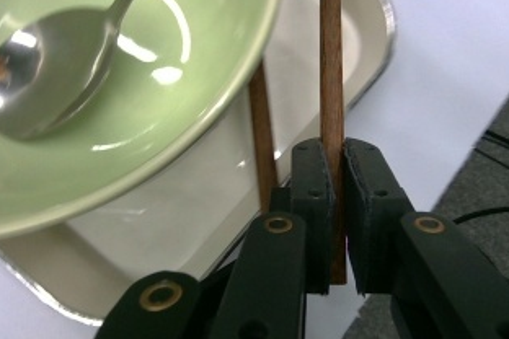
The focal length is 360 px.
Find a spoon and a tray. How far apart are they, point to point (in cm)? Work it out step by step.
Spoon: at (44, 70), depth ≈ 10.2 cm
Tray: at (170, 225), depth ≈ 12.3 cm
Offset in the image plane ≈ 5.7 cm
Depth offset = 12.3 - 10.2 = 2.1 cm
Straight-line distance = √(offset in the image plane² + depth offset²) = √(5.7² + 2.1²) = 6.1 cm
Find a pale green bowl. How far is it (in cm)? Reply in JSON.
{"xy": [198, 20], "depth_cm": 12.8}
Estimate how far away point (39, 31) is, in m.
0.102
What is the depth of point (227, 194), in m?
0.128
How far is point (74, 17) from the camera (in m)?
0.101
